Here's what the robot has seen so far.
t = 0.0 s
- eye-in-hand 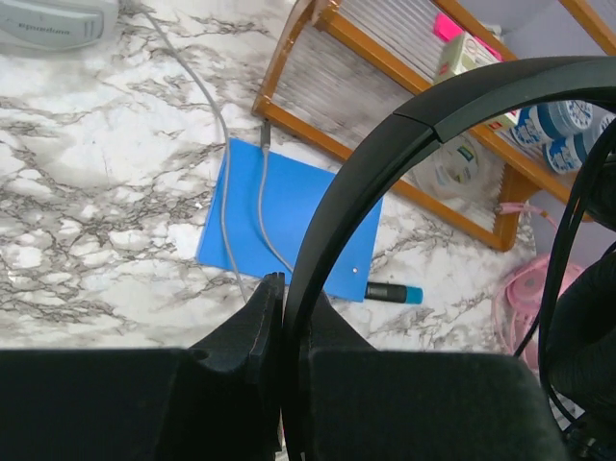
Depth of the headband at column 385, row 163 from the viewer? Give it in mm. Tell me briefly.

Its depth is about 78 millimetres.

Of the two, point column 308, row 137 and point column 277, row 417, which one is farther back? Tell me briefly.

Looks like point column 308, row 137.

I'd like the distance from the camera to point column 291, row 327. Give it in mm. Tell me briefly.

The camera is 91 millimetres from point column 291, row 327.

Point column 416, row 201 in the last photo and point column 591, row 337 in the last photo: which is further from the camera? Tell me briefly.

That would be point column 416, row 201 in the last photo.

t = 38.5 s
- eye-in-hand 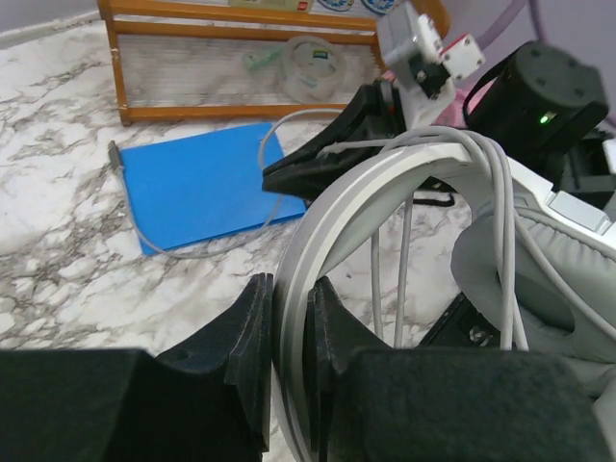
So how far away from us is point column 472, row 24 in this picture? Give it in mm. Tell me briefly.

696 millimetres from the camera.

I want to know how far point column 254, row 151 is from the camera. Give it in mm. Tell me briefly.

Estimated at 565 millimetres.

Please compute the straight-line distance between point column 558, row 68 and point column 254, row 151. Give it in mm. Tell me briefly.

Roughly 405 millimetres in a straight line.

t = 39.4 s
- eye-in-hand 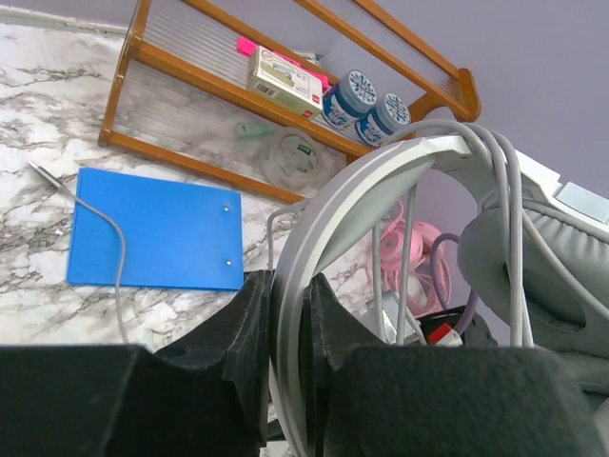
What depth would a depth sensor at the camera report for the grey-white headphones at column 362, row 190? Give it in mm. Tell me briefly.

133 millimetres from the camera.

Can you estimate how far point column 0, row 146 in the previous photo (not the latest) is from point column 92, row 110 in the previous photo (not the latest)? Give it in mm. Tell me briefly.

About 122 millimetres, straight-line.

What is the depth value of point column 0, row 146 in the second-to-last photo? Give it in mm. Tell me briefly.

Roughly 476 millimetres.

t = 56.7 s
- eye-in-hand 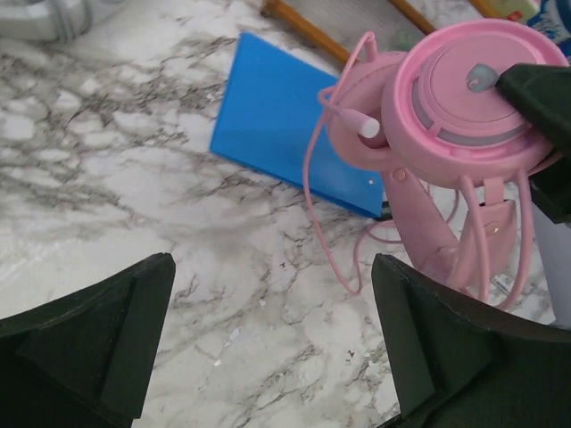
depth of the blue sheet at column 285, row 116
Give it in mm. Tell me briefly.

Maybe 407 millimetres.

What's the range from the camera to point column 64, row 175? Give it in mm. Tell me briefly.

Roughly 288 millimetres from the viewpoint.

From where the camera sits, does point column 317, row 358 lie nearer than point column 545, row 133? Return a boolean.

false

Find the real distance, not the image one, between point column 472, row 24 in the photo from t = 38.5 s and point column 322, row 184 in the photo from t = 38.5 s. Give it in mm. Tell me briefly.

Best guess: 587 millimetres.

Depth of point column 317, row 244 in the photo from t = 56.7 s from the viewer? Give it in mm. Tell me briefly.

Maybe 412 millimetres.

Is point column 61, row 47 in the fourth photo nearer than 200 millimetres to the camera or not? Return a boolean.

false

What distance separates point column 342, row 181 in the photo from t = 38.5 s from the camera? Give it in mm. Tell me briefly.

Point column 342, row 181 in the photo from t = 38.5 s sits about 140 millimetres away.

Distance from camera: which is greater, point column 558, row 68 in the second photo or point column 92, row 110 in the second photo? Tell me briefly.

The more distant is point column 92, row 110 in the second photo.

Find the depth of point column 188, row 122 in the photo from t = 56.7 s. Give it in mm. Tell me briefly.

Around 353 millimetres.

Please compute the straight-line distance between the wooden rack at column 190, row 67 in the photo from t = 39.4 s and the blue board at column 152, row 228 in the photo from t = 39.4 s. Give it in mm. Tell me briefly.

It comes to 219 millimetres.

